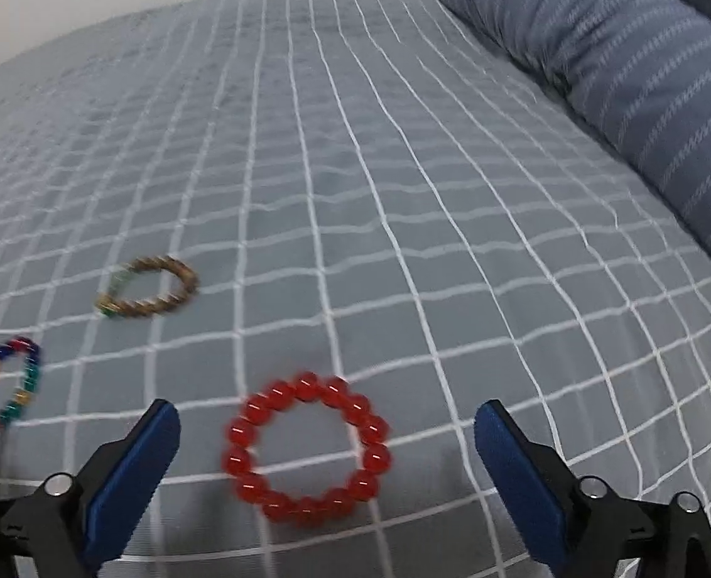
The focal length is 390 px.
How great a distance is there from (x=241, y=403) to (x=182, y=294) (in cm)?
7.8

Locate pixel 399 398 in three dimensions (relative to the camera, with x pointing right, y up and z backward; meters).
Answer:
(0.021, -0.051, -0.177)

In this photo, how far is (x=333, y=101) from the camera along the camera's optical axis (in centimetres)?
40.7

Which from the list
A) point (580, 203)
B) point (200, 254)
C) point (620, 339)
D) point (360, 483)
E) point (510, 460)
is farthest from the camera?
point (580, 203)

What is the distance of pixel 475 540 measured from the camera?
0.14 metres

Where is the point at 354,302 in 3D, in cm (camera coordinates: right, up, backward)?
(0.0, -0.7, -21.0)

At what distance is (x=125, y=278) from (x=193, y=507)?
0.503 ft

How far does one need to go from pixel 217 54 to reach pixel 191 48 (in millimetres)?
82

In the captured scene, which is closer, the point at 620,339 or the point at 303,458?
the point at 303,458

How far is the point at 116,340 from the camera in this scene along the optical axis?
0.19m

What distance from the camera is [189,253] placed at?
0.24 meters

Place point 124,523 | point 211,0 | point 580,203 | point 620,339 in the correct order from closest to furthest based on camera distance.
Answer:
1. point 124,523
2. point 620,339
3. point 580,203
4. point 211,0

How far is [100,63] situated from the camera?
1.793ft

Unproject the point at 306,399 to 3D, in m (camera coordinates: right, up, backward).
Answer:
(-0.023, -0.051, -0.175)

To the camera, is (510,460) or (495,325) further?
(495,325)

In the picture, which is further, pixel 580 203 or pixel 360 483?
pixel 580 203

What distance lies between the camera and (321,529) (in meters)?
0.14

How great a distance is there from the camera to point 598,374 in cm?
18.1

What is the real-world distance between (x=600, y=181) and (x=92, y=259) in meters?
0.44

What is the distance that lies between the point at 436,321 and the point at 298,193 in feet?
0.48

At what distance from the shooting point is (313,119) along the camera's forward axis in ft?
1.23

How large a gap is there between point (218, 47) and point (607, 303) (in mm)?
674

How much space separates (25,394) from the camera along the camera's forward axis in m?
0.16
